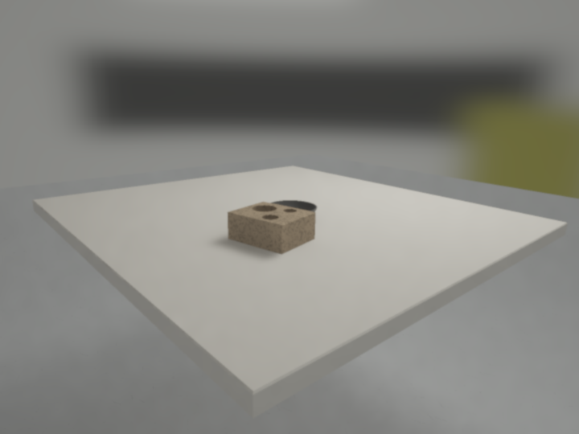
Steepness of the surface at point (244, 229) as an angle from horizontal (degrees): 90
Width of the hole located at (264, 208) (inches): 2
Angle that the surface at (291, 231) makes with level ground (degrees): 90
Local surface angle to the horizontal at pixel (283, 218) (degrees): 0
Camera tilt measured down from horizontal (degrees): 16
